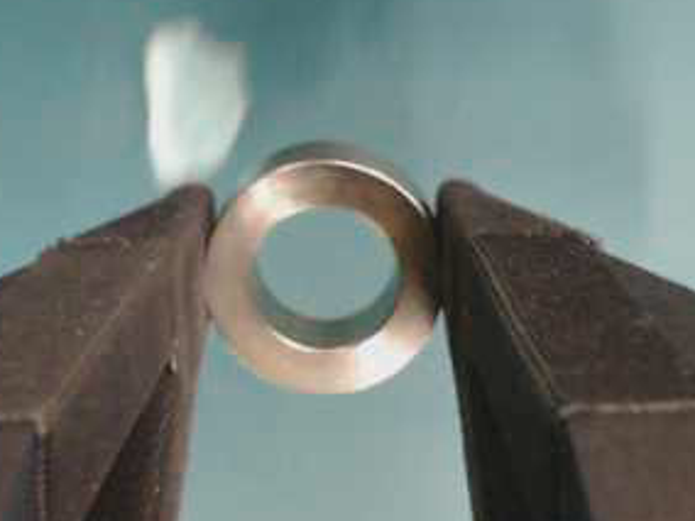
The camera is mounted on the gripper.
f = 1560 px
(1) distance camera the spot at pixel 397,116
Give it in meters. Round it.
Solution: 0.20 m.
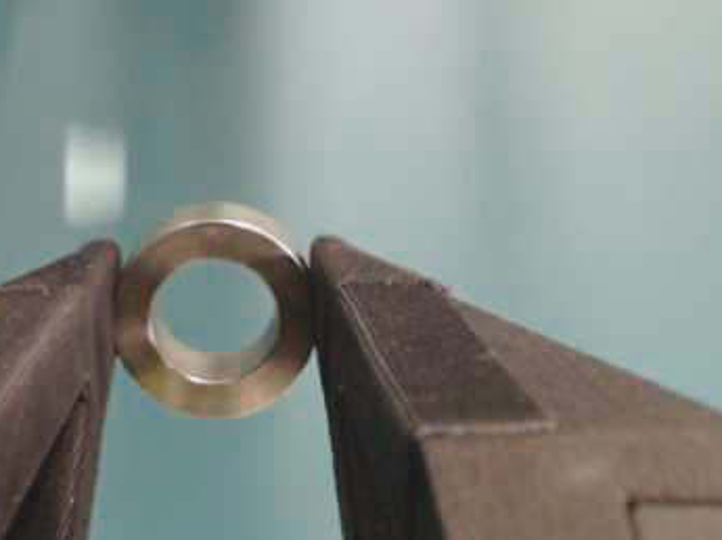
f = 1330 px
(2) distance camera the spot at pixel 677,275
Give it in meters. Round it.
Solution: 0.28 m.
